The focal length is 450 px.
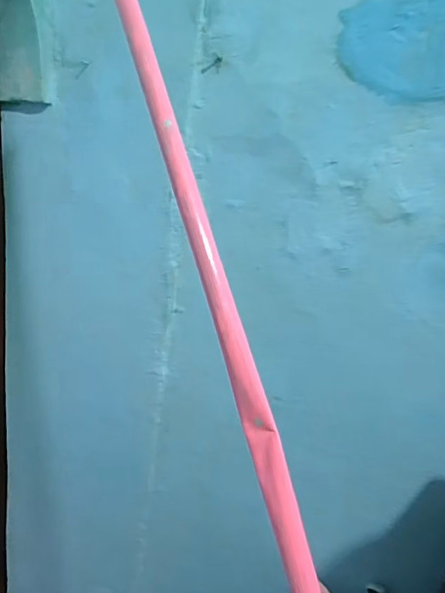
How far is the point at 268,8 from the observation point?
71.3 cm

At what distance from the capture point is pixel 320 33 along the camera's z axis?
70.0 cm

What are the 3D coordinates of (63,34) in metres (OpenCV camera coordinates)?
(-0.312, -0.507, 0.822)

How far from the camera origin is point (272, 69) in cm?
73.1

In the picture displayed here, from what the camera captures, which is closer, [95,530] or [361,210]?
[361,210]

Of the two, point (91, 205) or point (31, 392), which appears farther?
point (31, 392)

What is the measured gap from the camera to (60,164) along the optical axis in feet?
2.883

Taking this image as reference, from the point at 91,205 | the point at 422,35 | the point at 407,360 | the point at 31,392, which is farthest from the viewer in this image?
the point at 31,392

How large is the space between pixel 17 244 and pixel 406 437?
2.796 ft

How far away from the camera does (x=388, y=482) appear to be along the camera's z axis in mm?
836

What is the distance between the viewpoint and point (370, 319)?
2.605 feet

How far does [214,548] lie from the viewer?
972 millimetres

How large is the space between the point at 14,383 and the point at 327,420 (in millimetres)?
732

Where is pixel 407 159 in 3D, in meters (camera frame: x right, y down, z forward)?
(0.260, -0.202, 0.718)

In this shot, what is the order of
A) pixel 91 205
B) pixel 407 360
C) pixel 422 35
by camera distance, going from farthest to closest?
pixel 91 205 → pixel 407 360 → pixel 422 35

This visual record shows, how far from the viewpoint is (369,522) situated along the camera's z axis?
0.853 m

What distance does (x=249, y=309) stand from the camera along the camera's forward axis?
835 millimetres

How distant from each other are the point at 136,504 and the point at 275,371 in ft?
1.592

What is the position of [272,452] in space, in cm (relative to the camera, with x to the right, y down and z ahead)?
(3.6, 12.6, 37.3)

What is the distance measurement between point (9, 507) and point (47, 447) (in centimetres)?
27.2

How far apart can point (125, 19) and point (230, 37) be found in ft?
1.156

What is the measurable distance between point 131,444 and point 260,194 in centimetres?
60.4

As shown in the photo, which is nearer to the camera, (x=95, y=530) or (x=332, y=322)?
(x=332, y=322)
